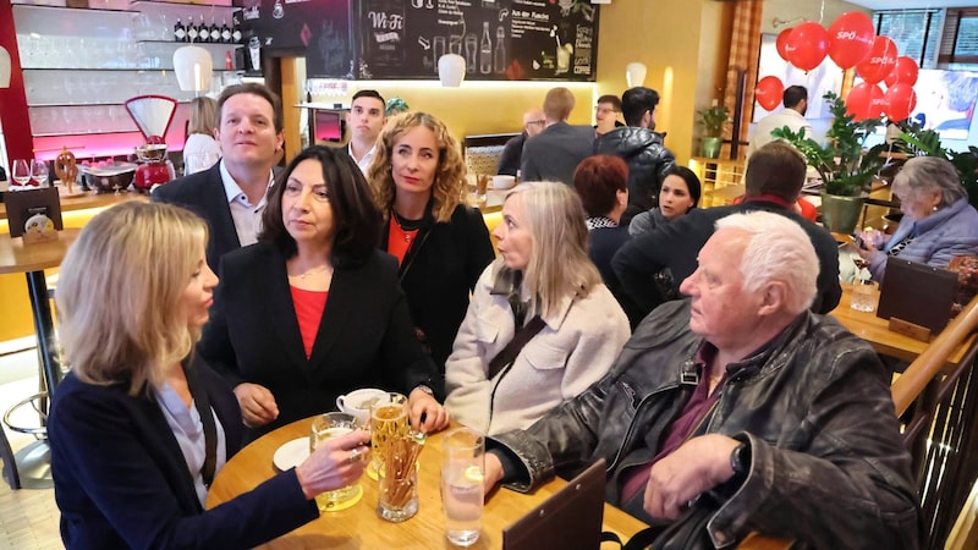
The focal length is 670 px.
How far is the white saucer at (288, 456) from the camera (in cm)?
158.1
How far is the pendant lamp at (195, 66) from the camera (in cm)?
496.9
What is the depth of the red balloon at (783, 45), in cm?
711.7
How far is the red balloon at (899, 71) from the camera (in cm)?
645.7
